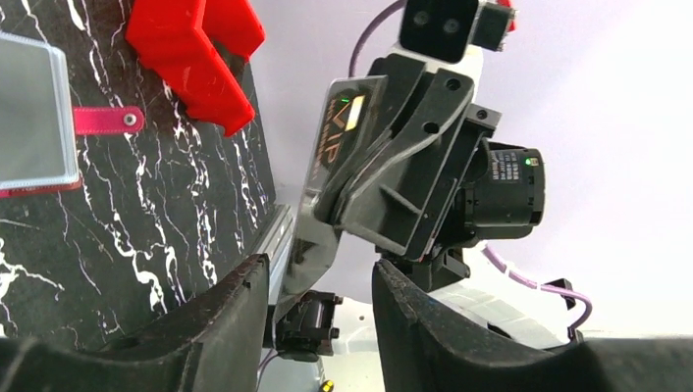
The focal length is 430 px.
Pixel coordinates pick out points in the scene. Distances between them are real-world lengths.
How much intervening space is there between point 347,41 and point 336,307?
402 millimetres

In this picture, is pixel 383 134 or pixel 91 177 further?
pixel 91 177

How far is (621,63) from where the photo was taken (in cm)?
61.3

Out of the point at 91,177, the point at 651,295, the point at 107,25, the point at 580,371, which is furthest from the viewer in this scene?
the point at 651,295

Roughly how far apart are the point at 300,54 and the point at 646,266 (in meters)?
0.70

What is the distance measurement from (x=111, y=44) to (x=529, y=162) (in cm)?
35.7

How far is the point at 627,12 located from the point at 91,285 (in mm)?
706

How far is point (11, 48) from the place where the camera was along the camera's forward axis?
0.25 metres

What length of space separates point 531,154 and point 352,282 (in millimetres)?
649

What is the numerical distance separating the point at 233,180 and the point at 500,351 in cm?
57.0

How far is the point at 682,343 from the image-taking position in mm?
35

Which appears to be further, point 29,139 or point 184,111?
point 184,111

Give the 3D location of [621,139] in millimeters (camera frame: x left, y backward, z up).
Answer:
(-415, -661, 85)

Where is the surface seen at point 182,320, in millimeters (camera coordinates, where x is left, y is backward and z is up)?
(34, -85, -26)

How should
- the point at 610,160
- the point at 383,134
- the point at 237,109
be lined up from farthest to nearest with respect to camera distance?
the point at 610,160 > the point at 237,109 > the point at 383,134

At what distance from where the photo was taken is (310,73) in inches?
27.42

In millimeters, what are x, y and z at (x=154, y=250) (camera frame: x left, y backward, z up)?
(194, -416, -55)

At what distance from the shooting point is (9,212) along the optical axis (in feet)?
0.87

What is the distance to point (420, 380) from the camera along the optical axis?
80 mm

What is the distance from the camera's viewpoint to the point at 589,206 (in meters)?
0.72

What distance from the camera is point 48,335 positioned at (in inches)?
11.37

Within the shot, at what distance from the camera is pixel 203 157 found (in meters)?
0.52

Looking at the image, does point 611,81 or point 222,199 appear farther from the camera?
point 611,81
